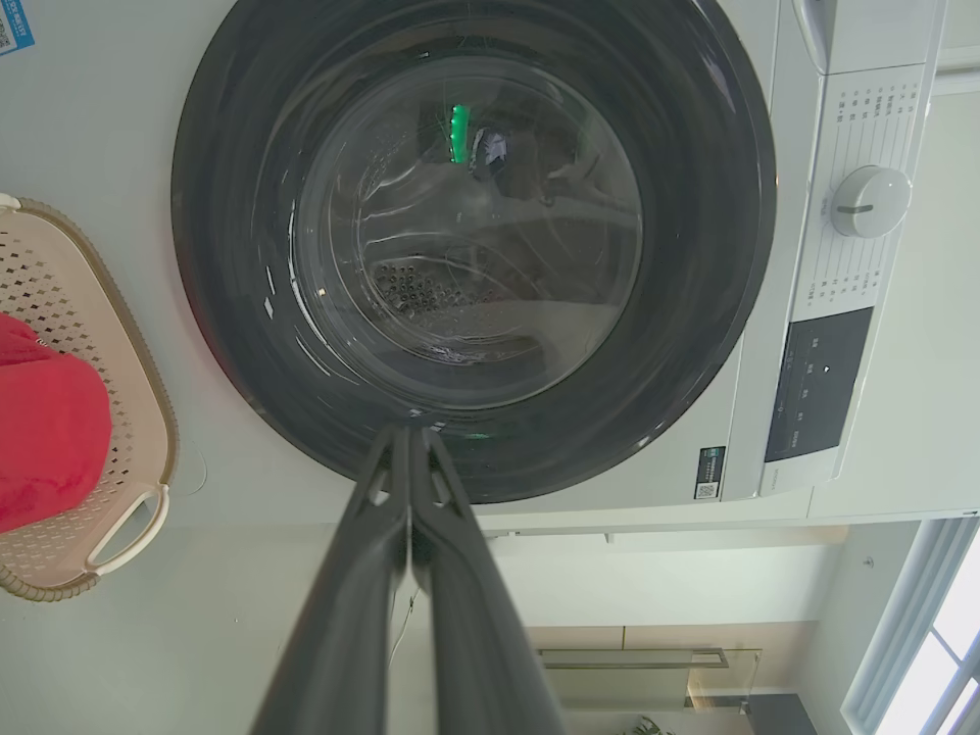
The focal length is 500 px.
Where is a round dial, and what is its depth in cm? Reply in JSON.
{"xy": [871, 200], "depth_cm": 39.8}
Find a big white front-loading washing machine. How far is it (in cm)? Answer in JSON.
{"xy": [503, 221], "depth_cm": 44.4}
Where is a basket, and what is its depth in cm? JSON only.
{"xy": [9, 253], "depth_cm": 37.7}
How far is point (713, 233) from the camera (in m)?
0.381
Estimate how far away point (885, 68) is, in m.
0.373
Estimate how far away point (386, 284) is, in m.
0.474
